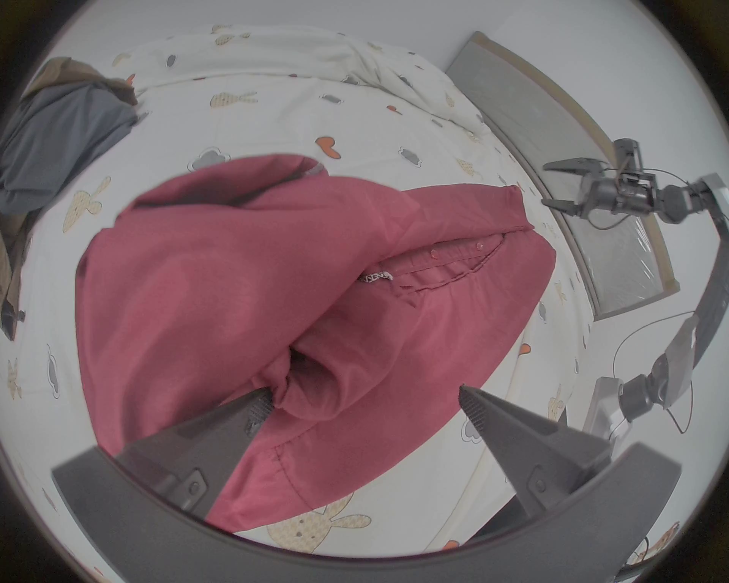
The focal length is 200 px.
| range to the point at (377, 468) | 11 cm |
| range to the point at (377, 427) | 12 cm |
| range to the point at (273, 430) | 10 cm |
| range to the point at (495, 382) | 19 cm |
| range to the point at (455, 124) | 44 cm |
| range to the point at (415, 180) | 25 cm |
